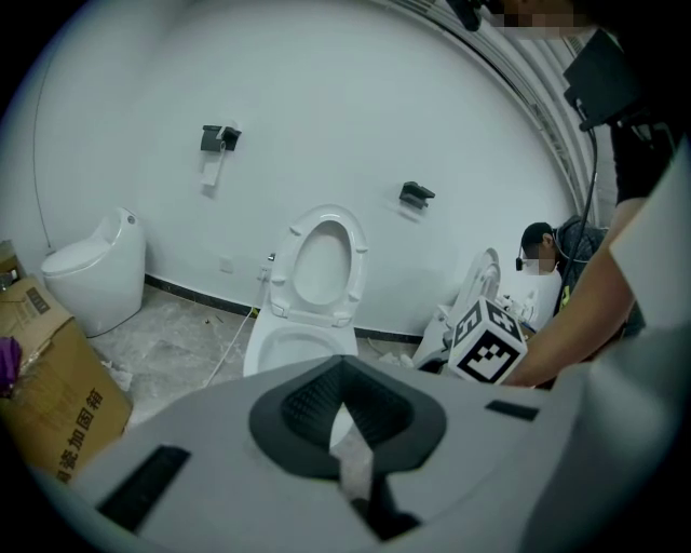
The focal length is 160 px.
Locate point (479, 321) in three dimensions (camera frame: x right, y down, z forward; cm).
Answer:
(13.7, 4.5, 13.3)

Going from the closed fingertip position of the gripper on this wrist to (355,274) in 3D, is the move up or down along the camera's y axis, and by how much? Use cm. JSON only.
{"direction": "up", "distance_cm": 5.9}

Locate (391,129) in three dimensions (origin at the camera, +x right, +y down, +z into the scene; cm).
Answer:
(27.1, -84.5, 72.5)

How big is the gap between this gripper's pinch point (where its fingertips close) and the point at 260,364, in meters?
0.43

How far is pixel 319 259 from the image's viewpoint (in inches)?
25.30

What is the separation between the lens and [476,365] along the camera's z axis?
127 mm

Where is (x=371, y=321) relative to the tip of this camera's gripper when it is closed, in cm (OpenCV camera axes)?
(20.2, 28.7, 108.0)

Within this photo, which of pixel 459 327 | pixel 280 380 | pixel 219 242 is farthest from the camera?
pixel 219 242

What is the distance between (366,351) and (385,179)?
1.14 m

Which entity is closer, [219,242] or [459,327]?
[459,327]

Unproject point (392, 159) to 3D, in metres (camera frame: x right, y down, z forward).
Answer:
(0.278, -0.673, 0.798)

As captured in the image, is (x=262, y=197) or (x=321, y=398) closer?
(x=321, y=398)

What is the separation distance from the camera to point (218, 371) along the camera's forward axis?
62.3cm

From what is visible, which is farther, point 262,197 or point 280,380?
point 262,197

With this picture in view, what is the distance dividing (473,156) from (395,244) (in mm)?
914

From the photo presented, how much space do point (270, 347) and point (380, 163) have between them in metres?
1.05

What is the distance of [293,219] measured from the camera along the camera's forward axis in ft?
2.80

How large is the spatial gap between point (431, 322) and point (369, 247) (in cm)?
65.0

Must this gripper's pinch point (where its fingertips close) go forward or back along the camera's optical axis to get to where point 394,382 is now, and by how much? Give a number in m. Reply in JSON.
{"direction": "back", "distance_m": 0.039}

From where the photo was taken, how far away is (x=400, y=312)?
1199mm

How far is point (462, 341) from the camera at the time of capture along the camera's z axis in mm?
145

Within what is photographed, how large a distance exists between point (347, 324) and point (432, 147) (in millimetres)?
1156

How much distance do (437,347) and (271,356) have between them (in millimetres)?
944

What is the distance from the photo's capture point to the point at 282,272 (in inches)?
22.20

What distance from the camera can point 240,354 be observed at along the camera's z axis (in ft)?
2.49

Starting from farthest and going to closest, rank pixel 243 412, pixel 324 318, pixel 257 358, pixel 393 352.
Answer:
pixel 393 352
pixel 324 318
pixel 257 358
pixel 243 412

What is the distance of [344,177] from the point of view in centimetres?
80.9
